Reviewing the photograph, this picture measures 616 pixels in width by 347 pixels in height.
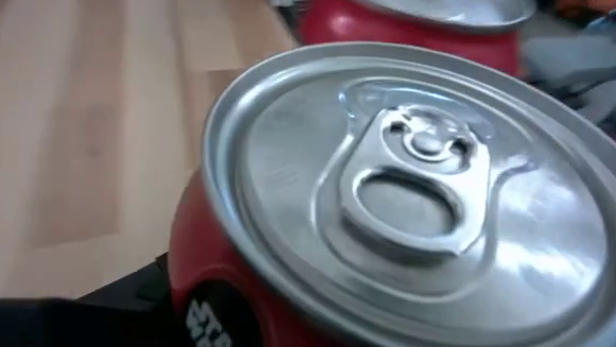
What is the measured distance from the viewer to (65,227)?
16.1cm

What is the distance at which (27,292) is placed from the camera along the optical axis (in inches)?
5.49

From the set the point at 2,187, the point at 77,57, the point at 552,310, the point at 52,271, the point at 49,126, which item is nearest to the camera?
the point at 552,310

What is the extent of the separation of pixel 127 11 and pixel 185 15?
5.1 cm

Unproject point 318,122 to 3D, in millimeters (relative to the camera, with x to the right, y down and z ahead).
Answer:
(3, -13, 85)

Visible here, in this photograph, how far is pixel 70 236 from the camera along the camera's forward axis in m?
0.16

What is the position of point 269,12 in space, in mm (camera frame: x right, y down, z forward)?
(-40, -170, 362)

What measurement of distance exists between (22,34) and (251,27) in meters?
0.18

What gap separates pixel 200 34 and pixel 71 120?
14.3 cm

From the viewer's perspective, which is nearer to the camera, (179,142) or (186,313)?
(186,313)

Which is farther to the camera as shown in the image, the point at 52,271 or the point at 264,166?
the point at 52,271

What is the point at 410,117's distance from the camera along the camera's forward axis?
3.48 inches

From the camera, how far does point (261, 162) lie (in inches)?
2.90

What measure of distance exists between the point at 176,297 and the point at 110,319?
19 millimetres

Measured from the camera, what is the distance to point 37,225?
0.526 feet

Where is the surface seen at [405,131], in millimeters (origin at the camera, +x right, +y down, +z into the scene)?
(24, -11, 85)

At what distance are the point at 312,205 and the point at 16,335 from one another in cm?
4.7

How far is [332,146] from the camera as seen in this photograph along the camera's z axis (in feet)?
0.26

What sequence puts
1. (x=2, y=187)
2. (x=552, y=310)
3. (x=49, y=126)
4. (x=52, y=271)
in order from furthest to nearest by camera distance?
(x=49, y=126)
(x=2, y=187)
(x=52, y=271)
(x=552, y=310)

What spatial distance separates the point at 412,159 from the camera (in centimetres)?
7.8

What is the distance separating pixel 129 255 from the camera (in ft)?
0.51

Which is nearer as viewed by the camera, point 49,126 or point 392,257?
point 392,257
